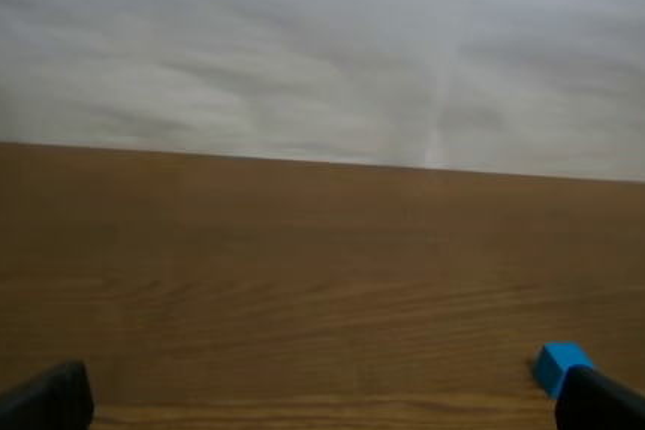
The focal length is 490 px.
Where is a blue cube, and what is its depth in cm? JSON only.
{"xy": [549, 372], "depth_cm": 33.9}
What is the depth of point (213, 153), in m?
0.636
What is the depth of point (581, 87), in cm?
65.1
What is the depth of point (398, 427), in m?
0.303
